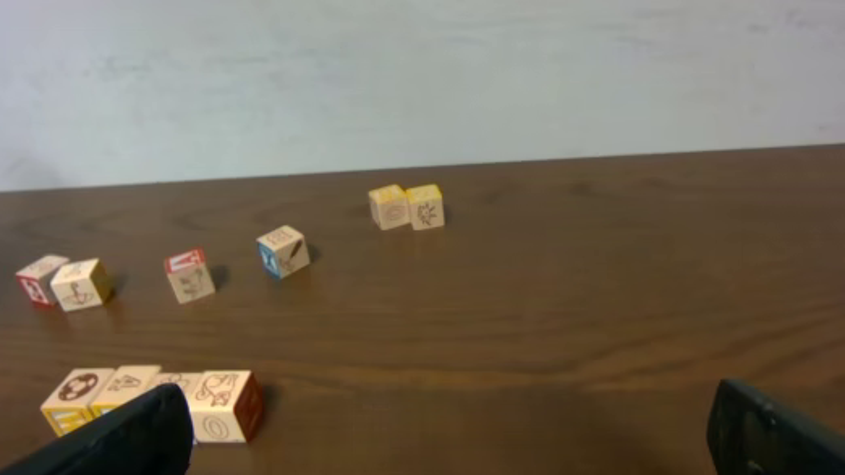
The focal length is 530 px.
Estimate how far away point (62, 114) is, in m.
0.619
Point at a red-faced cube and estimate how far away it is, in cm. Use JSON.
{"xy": [34, 276], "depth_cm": 42.8}
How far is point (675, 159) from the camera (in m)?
0.570
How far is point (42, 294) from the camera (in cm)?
43.3
